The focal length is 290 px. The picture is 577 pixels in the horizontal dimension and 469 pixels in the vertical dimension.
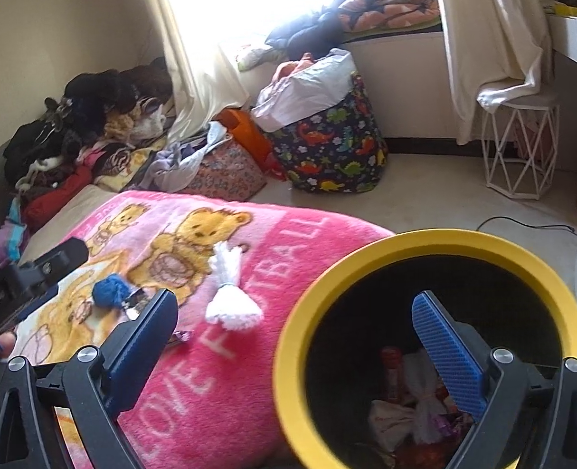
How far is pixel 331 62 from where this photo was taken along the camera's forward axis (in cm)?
105.3

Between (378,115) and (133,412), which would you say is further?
(378,115)

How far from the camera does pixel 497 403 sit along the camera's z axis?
49mm

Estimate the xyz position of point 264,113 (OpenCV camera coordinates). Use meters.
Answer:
(-0.099, -0.491, 1.114)

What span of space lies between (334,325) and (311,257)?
0.109 m

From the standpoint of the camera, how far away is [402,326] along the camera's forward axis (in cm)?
34.0

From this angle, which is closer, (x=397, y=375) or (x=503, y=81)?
(x=397, y=375)

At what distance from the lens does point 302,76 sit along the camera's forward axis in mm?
1032

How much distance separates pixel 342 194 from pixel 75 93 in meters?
1.748

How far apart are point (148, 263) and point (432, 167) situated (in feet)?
4.255

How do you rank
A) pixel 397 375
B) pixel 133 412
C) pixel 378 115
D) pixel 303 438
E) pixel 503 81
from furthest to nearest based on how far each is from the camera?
1. pixel 378 115
2. pixel 503 81
3. pixel 397 375
4. pixel 133 412
5. pixel 303 438

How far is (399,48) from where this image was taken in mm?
1068

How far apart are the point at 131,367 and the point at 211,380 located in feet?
0.708

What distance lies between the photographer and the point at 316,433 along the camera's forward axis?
0.560 feet

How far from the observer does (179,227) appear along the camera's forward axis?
0.498m

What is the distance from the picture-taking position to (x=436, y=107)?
1162 mm

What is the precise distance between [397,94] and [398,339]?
125.5 cm

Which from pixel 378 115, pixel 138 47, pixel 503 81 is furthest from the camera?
pixel 138 47

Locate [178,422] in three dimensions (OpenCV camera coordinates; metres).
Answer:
(-0.107, 0.186, 0.228)

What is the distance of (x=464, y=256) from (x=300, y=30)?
1.485m

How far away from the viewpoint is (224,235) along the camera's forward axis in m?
0.448

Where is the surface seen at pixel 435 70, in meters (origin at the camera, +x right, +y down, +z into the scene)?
(0.665, -0.730, 1.037)

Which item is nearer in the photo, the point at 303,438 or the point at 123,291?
the point at 303,438
